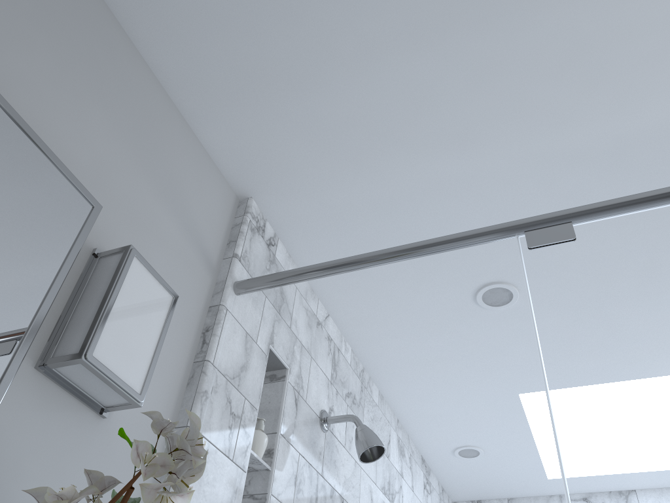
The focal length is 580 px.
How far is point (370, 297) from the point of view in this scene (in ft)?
19.7

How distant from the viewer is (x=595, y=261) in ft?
17.1

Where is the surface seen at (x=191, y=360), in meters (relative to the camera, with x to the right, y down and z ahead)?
(-0.33, 0.25, 1.34)

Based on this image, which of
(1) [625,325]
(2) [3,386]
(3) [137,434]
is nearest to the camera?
(2) [3,386]

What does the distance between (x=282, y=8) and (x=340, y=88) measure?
0.23 meters

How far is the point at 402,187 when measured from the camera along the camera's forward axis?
5.39ft

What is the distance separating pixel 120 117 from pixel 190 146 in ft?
0.87

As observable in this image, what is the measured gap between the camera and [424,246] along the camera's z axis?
52.6 inches

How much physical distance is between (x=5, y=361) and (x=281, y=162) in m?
0.92

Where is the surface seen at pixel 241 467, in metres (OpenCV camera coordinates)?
(-0.76, 1.77, 4.75)

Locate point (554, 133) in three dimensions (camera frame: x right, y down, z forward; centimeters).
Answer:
(56, -30, 147)

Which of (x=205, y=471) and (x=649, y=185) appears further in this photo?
(x=205, y=471)

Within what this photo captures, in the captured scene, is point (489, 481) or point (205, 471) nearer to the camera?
point (205, 471)

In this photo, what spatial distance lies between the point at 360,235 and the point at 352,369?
4209 mm

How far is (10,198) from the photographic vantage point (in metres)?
0.93

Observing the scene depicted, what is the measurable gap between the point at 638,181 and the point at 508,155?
365 mm

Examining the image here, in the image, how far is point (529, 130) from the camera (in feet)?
4.84

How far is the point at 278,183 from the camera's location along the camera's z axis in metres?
1.67

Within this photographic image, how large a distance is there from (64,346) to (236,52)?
79 cm

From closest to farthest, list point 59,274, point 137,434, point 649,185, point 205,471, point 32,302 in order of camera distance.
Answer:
point 32,302 → point 59,274 → point 137,434 → point 649,185 → point 205,471

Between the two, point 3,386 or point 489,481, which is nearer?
point 3,386

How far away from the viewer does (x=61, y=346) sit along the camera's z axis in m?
0.97

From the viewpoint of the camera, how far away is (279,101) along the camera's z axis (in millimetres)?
1470
